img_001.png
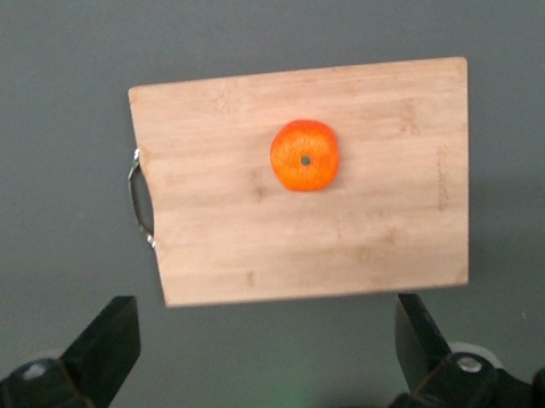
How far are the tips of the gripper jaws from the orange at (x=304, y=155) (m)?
0.231
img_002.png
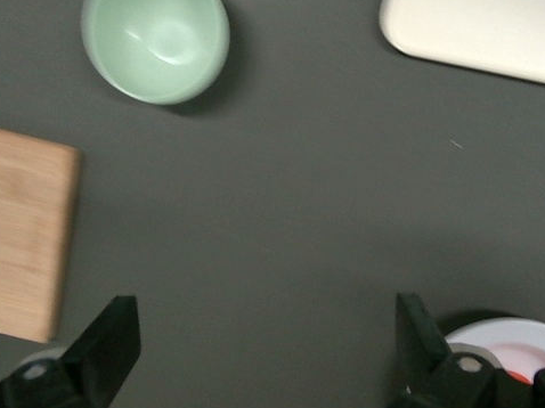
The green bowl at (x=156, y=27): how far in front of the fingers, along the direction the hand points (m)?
0.311
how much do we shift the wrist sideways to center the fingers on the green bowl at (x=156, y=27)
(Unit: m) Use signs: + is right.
-0.136
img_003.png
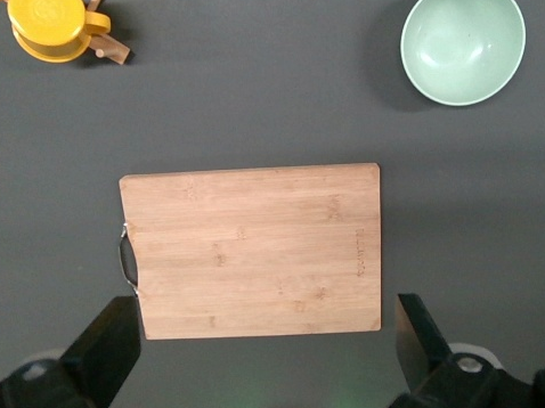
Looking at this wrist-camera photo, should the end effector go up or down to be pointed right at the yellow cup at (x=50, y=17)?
up
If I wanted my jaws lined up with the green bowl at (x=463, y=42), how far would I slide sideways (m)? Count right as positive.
0.204
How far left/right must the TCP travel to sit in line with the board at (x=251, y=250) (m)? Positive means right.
-0.050
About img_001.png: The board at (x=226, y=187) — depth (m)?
0.452
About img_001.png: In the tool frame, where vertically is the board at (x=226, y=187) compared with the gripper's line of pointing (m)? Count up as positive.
0.005
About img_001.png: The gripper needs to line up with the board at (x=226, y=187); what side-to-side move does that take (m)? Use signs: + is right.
-0.062
